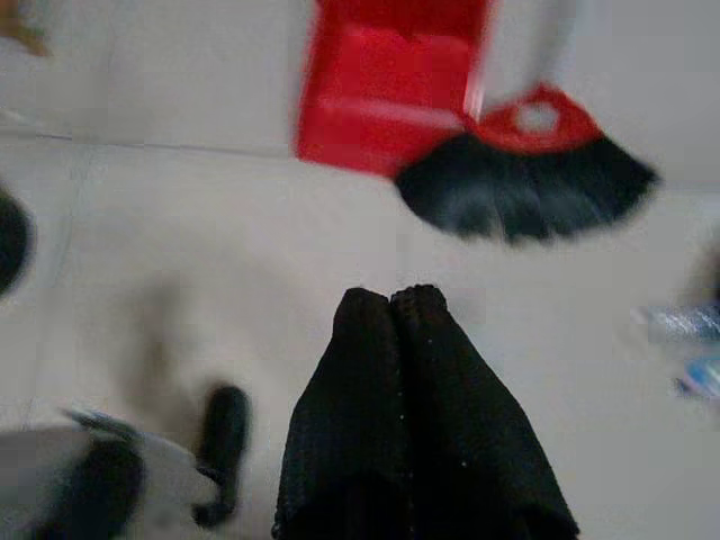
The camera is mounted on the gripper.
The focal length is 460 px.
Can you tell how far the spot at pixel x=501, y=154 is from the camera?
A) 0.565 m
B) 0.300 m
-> A) 0.565 m
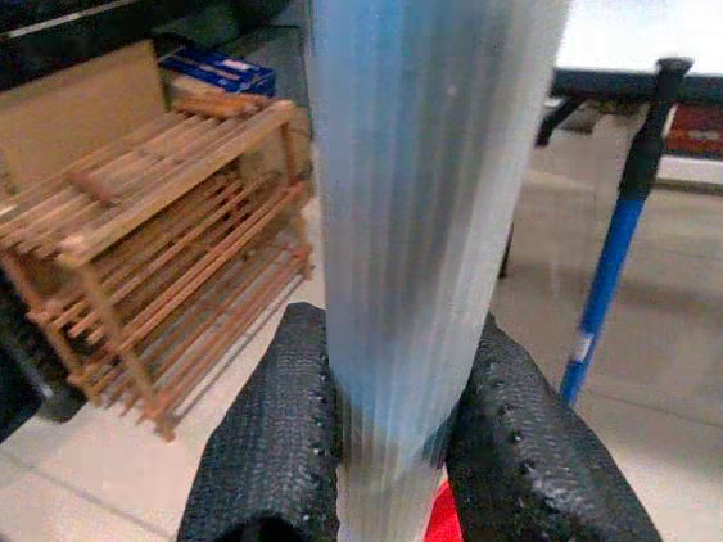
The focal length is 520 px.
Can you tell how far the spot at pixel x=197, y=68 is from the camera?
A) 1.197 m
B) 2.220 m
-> A) 1.197 m
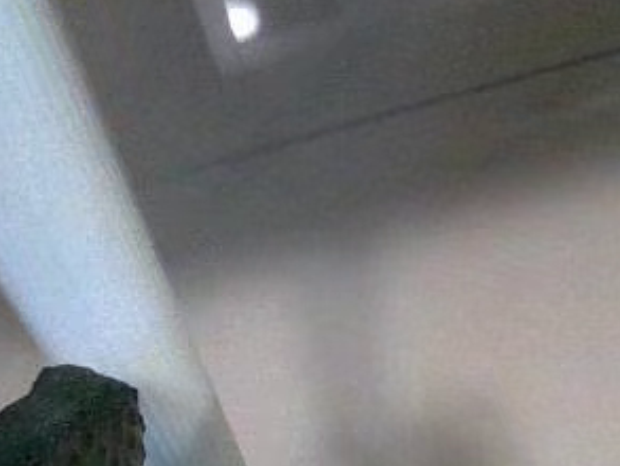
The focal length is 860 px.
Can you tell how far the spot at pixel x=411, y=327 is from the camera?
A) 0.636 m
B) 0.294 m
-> A) 0.636 m
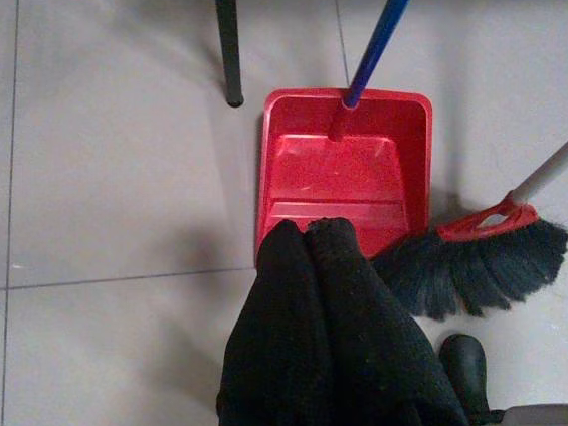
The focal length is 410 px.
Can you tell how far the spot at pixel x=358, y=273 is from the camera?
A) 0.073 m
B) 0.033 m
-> A) 0.073 m
